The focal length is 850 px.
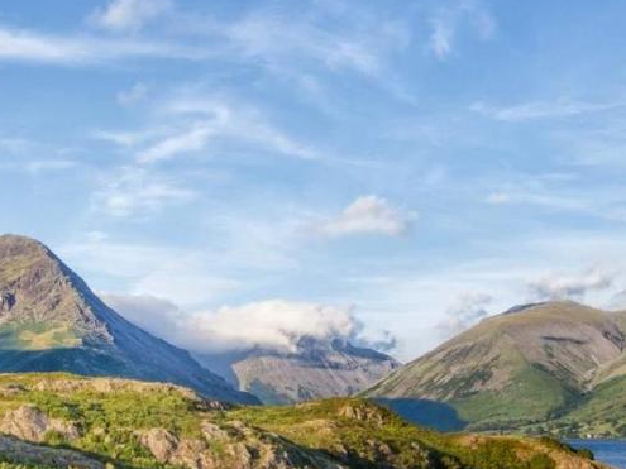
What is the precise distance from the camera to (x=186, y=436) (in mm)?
71093

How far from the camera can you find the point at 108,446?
217 feet

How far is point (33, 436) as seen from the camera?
62974 mm

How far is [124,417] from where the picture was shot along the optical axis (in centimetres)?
7354

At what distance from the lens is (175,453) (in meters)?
68.6
